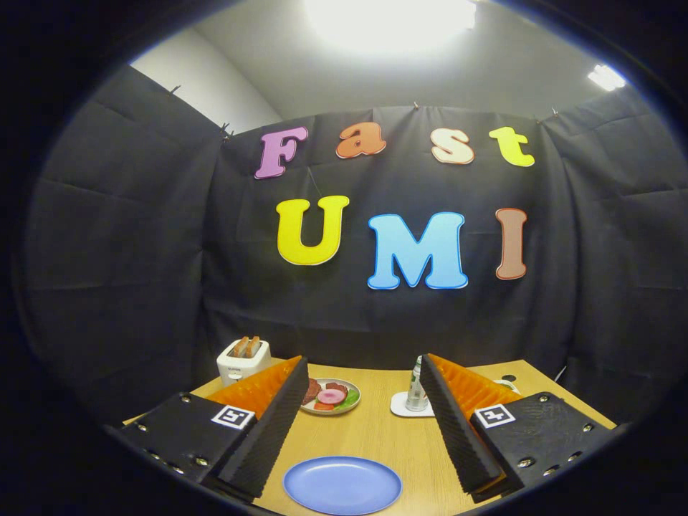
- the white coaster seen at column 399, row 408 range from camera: 48.4 cm
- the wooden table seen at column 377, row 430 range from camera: 39.7 cm
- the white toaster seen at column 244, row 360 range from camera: 50.6 cm
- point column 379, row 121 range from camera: 88.7 cm
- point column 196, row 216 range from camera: 97.4 cm
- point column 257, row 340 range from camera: 62.6 cm
